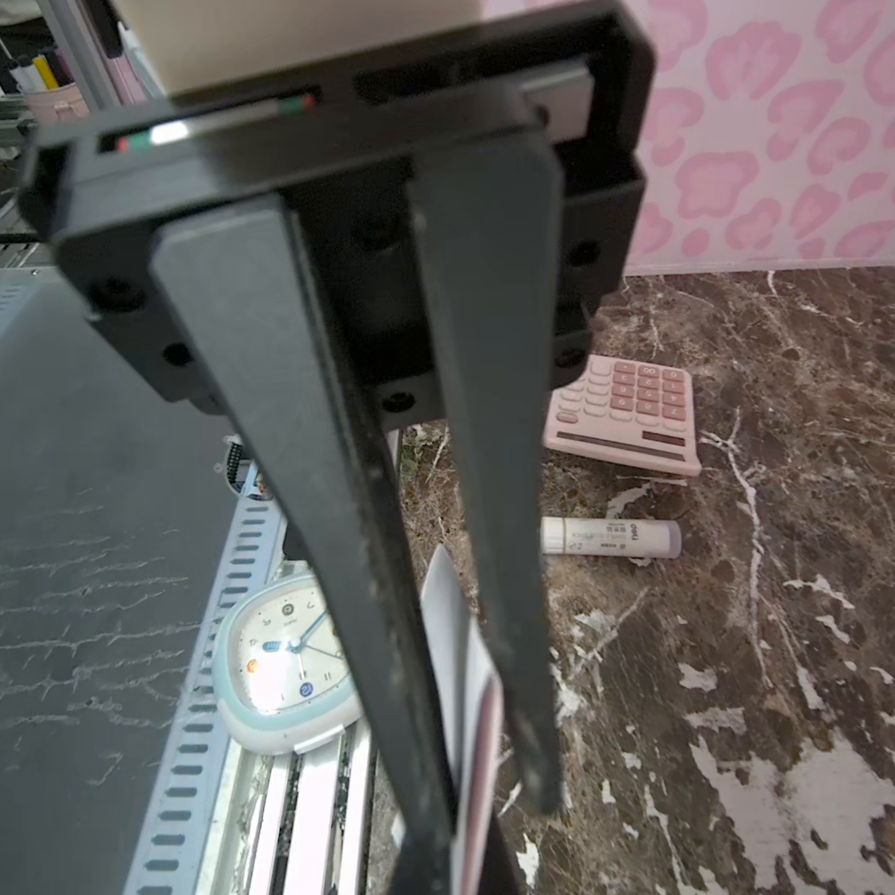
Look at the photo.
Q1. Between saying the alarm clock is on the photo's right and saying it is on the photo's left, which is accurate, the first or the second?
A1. The second.

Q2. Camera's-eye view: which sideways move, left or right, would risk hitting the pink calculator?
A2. Right.

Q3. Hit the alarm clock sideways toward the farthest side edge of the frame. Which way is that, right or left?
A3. Right.

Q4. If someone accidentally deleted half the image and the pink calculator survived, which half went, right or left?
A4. Left.

